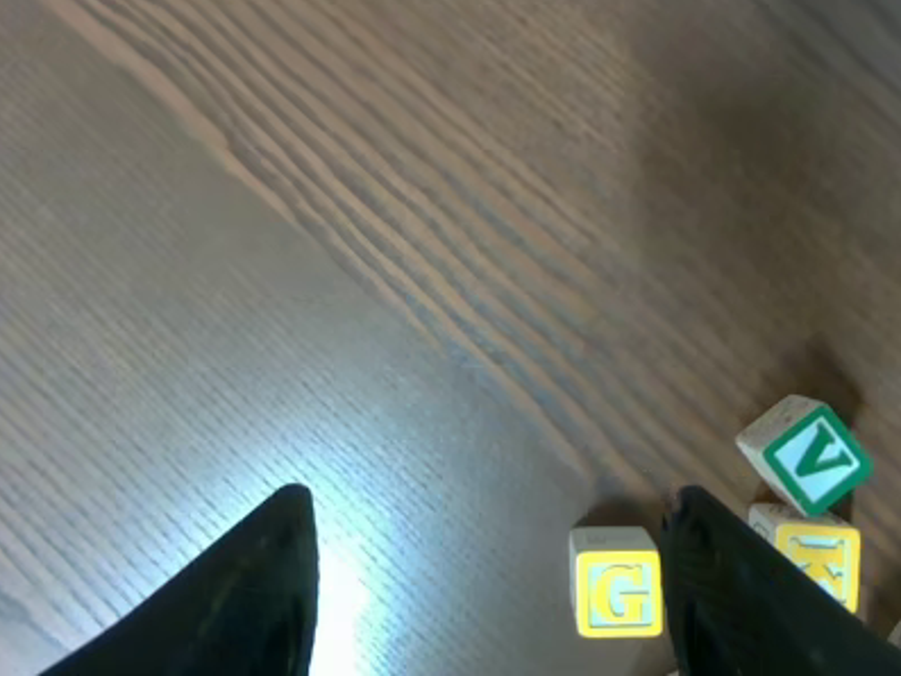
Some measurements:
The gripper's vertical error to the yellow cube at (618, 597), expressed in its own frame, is 14.7 cm down.
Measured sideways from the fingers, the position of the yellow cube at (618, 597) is 4.8 cm right.
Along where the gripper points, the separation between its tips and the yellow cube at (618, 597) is 11.1 cm.
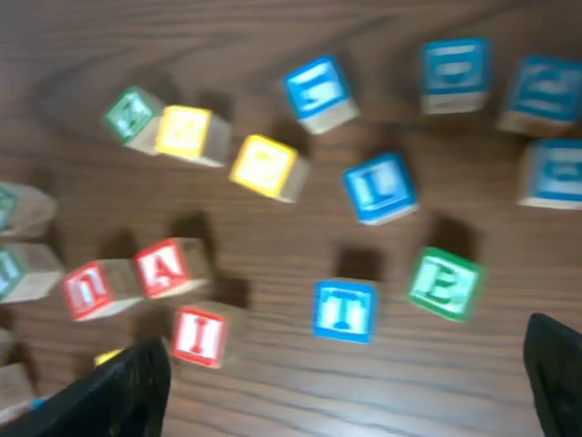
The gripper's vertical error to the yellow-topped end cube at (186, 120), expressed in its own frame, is 2.4 cm up.
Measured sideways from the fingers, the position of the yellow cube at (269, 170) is 3.8 cm left.
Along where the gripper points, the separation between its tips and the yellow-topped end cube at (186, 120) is 17.3 cm.
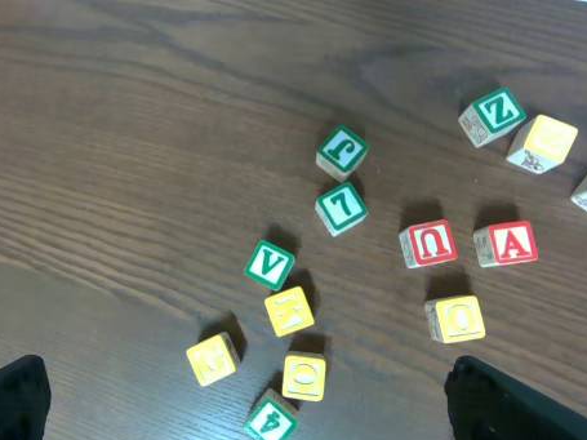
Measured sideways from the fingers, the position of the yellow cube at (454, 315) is 15.2 cm right.
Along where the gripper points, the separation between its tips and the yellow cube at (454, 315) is 17.3 cm.
